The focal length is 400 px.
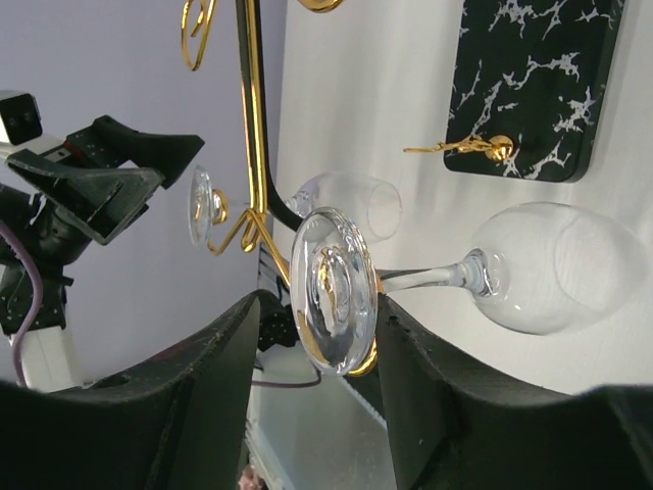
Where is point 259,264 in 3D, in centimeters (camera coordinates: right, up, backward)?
(-15.8, -3.9, -94.9)

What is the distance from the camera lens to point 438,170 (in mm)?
452

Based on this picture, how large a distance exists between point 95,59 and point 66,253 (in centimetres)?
43.5

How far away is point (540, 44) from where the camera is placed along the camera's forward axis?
32.3 cm

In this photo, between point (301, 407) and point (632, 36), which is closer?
point (632, 36)

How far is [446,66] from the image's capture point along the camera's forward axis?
43.1 centimetres

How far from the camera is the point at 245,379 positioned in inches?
4.70

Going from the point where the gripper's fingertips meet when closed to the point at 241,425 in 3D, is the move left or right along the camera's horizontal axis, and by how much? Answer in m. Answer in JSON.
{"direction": "left", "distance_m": 0.021}

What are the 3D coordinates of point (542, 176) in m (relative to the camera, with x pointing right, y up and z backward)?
(0.179, 0.060, -0.330)

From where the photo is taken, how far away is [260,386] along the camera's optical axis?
1001 millimetres

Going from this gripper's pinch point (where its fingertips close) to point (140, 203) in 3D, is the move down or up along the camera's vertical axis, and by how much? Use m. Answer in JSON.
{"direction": "up", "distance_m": 0.059}

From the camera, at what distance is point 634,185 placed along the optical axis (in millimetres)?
288

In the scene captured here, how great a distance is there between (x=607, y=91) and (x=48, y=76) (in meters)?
0.784

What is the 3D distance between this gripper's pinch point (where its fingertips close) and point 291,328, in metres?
0.481

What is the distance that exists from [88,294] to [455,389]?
0.878m

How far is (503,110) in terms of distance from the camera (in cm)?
35.6

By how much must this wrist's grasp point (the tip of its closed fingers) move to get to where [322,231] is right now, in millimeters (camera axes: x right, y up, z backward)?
(2, 27, -8)

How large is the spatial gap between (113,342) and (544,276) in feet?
2.713

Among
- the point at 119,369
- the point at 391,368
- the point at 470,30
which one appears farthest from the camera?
the point at 119,369

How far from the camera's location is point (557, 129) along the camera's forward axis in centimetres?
31.7

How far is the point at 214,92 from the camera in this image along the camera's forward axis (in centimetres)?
78.9

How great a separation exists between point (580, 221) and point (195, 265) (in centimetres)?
74.5

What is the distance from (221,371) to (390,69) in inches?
19.80

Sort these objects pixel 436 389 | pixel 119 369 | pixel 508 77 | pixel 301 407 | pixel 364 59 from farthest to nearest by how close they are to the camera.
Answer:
pixel 119 369, pixel 301 407, pixel 364 59, pixel 508 77, pixel 436 389

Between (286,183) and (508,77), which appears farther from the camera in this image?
(286,183)

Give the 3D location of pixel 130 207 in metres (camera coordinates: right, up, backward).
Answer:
(-0.171, 0.035, -0.345)

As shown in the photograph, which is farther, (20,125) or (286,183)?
(286,183)
